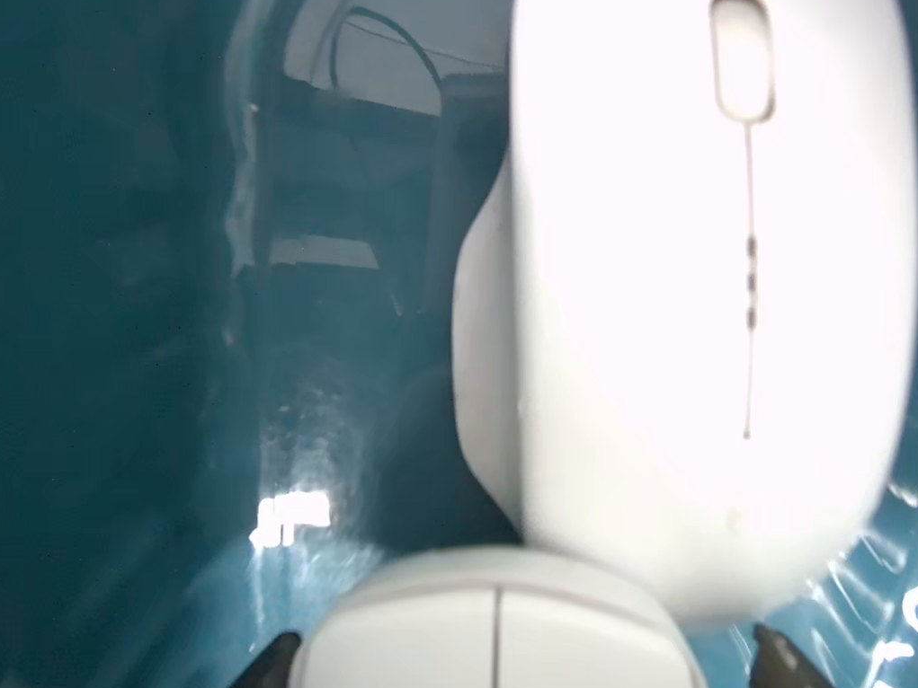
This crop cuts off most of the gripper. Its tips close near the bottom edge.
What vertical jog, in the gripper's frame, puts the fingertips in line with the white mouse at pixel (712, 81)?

7.9 centimetres up

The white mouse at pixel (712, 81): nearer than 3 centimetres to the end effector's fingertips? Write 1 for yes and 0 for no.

0

